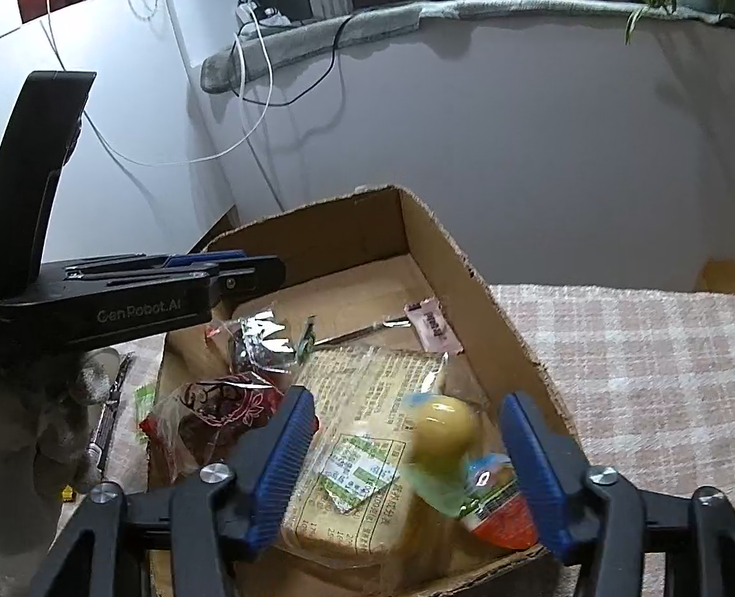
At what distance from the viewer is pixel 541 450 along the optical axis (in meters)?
0.09

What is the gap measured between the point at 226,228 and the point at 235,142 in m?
0.20

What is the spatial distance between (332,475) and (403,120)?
56.2 cm

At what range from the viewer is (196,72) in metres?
0.62

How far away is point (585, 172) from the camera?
20.99 inches

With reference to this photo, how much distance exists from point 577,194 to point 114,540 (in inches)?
26.55

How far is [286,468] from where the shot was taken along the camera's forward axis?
0.09 m

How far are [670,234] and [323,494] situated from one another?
2.287 ft

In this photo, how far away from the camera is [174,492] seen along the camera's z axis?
0.230 ft

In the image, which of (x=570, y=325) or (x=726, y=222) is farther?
(x=726, y=222)

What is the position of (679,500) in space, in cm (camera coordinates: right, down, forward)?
(7.1, 4.8, 6.2)

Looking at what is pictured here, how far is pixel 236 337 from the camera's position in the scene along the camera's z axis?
0.24 m

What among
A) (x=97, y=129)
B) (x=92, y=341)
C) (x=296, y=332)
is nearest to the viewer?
(x=92, y=341)

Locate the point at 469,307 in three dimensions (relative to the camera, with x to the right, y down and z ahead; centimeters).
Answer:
(5.5, 0.5, 21.0)

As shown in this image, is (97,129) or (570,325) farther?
(97,129)

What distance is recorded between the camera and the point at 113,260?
18.4cm

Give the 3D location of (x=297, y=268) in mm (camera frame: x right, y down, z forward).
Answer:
(-56, -24, 313)

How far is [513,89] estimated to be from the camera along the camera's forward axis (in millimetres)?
492

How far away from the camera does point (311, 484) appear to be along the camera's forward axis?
0.15 m

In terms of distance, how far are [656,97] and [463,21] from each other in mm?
304

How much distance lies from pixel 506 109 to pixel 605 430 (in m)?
0.50

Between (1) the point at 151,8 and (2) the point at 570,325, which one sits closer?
(2) the point at 570,325

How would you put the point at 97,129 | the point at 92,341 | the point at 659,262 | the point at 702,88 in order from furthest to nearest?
the point at 659,262 → the point at 97,129 → the point at 702,88 → the point at 92,341
